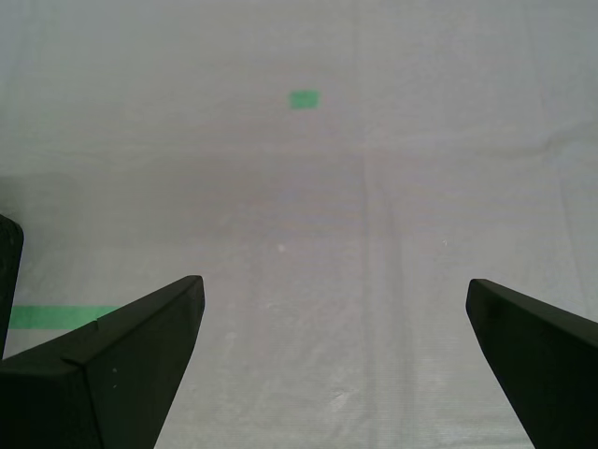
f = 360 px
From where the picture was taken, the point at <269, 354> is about 28.2 centimeters away.
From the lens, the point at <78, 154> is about 34.3 centimeters away.
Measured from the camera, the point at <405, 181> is 31.9 centimeters away.
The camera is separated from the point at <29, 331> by 29.4 centimeters.
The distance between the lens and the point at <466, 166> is 32.0 centimeters.
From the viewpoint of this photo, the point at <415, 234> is 30.5 centimeters away.
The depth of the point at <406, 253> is 30.0 centimeters.
